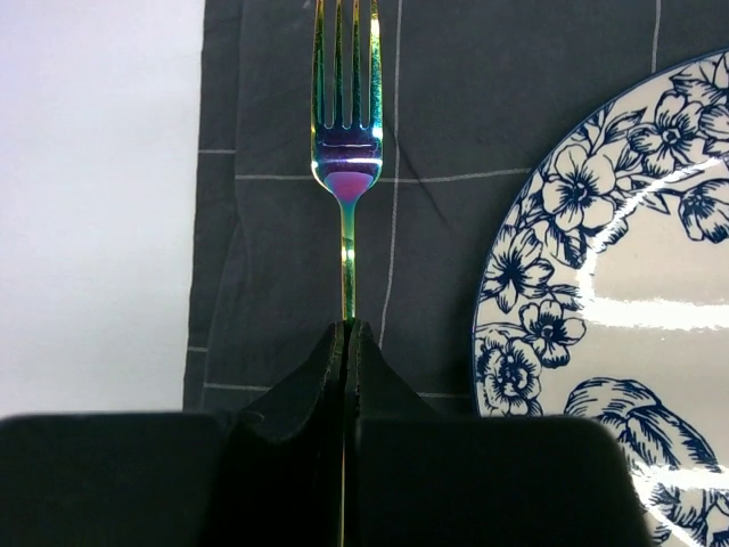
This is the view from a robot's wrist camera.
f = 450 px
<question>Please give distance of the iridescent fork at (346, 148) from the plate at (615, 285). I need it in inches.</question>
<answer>4.3 inches</answer>
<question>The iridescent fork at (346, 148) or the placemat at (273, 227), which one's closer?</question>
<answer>the iridescent fork</answer>
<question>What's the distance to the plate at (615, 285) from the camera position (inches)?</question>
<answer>6.4 inches</answer>
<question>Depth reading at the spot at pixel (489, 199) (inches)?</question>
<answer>6.9 inches</answer>
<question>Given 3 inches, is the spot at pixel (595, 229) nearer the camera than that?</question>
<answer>no</answer>
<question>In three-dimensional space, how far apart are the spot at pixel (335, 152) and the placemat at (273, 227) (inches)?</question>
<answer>2.0 inches</answer>
